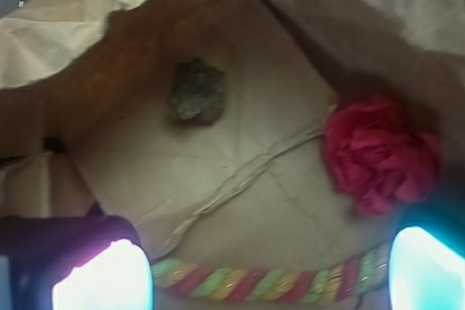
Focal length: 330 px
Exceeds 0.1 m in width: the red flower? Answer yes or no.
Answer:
no
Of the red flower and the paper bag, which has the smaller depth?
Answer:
It's the red flower.
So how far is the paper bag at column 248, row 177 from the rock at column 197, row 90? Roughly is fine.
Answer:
Best guess: 0.06 m.
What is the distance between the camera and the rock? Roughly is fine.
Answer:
I'd estimate 0.19 m.
